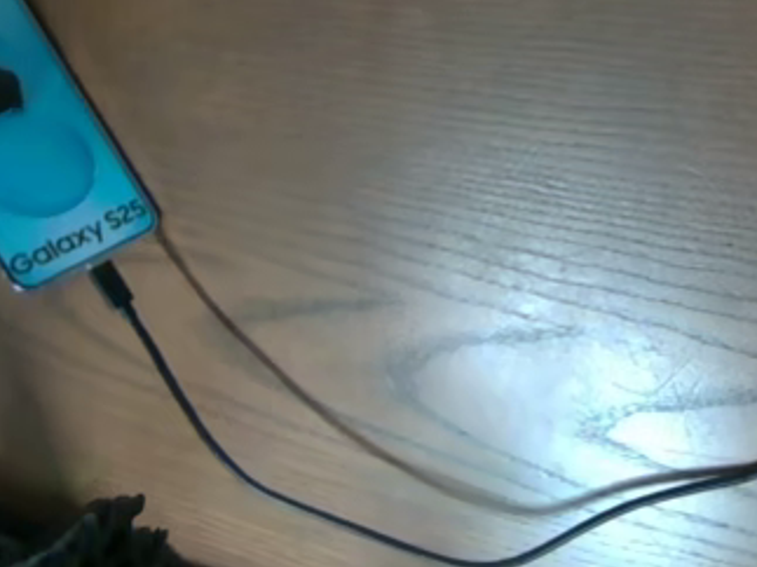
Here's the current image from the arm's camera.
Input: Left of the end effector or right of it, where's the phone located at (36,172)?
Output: left
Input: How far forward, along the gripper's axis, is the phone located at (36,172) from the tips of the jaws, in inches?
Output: approx. 10.0 in
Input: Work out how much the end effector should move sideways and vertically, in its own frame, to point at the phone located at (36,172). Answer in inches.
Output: 8.1 in left and 1.4 in down
